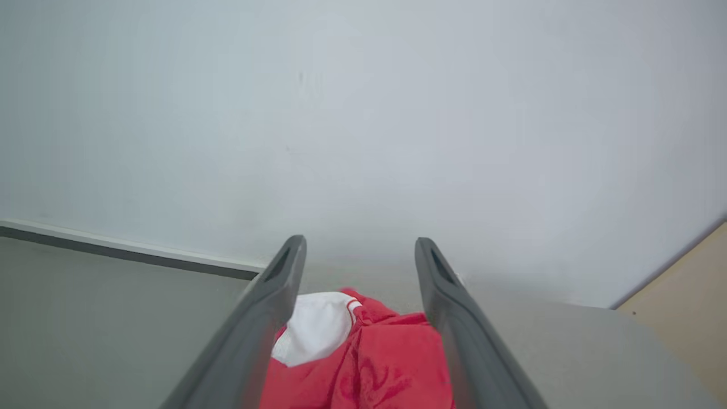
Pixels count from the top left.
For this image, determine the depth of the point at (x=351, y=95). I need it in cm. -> 53.0 centimeters
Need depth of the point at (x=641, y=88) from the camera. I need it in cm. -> 52.2 centimeters
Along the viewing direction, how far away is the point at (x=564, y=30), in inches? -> 18.5 inches
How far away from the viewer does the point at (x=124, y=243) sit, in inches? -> 28.1 inches
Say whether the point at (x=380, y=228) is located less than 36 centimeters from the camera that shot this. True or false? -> False
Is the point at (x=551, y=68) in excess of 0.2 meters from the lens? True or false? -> True
